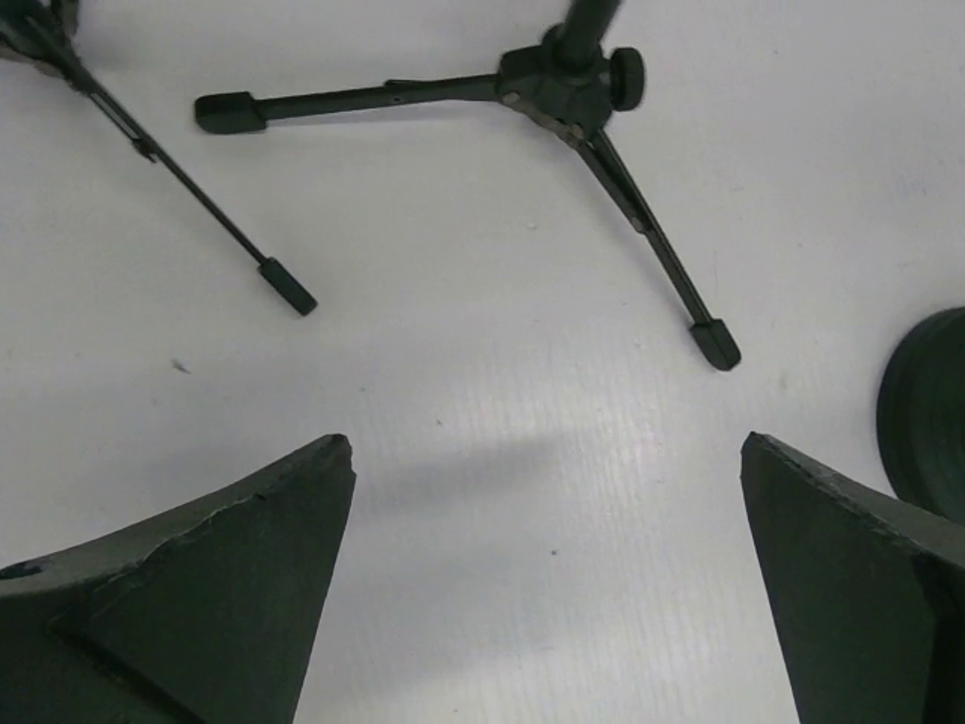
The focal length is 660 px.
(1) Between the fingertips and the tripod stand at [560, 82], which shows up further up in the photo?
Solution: The tripod stand at [560, 82]
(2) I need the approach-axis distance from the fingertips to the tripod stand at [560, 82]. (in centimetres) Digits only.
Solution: 13.4
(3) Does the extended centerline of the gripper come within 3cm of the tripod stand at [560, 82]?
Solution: Yes
